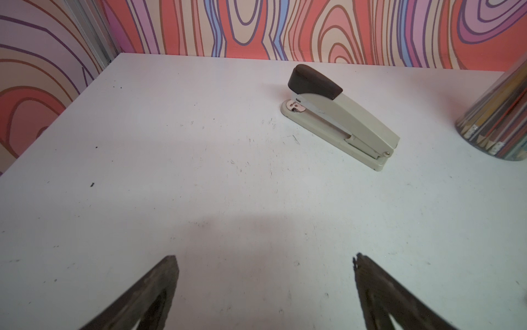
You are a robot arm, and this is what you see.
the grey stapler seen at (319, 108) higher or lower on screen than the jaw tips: higher
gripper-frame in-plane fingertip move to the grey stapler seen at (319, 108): right 0.066 metres, up 0.042 metres
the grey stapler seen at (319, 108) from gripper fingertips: 0.181 metres
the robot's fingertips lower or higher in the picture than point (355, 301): higher
